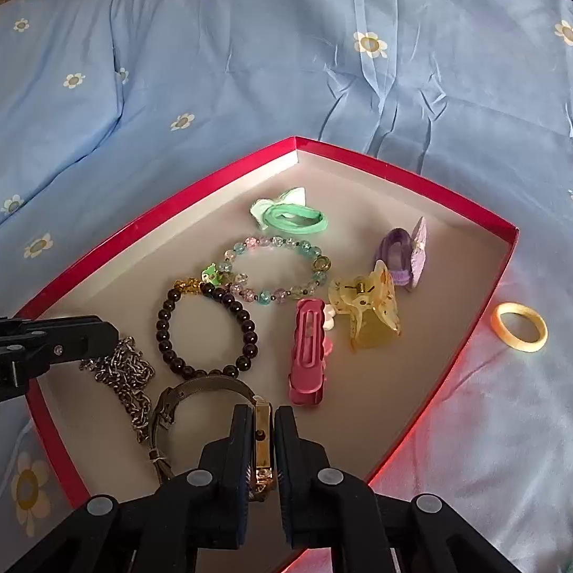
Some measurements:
**Question:** Distance of the blue daisy-print sheet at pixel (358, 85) from the lens?
1: 0.078 m
2: 0.319 m
3: 0.157 m
**Answer:** 2

**Question:** Distance of the pink hair clip from the lens?
1: 0.145 m
2: 0.316 m
3: 0.067 m
4: 0.688 m
**Answer:** 1

**Question:** Distance of the watch from the lens?
1: 0.052 m
2: 0.024 m
3: 0.115 m
**Answer:** 3

**Question:** How wide does the pink hair clip measure?
1: 0.033 m
2: 0.017 m
**Answer:** 2

